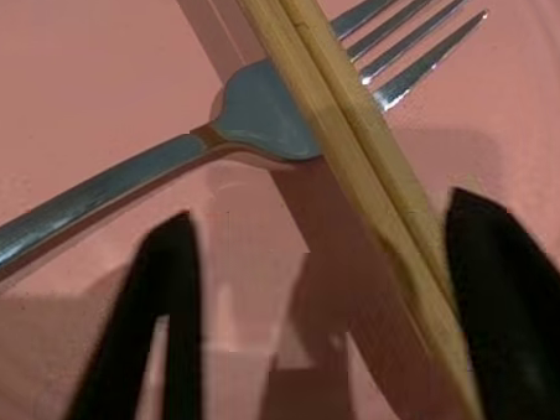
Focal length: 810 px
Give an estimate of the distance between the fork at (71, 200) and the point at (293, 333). 53 millimeters or so.
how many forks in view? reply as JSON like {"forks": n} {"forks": 1}
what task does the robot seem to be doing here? It looks to be picking up or placing utensils on a pink surface.
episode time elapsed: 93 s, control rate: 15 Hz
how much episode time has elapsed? 93 s
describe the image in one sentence A wooden pair of chopsticks lies across a metal fork on a pink surface, with two dark, blurry gripper fingers in the foreground.
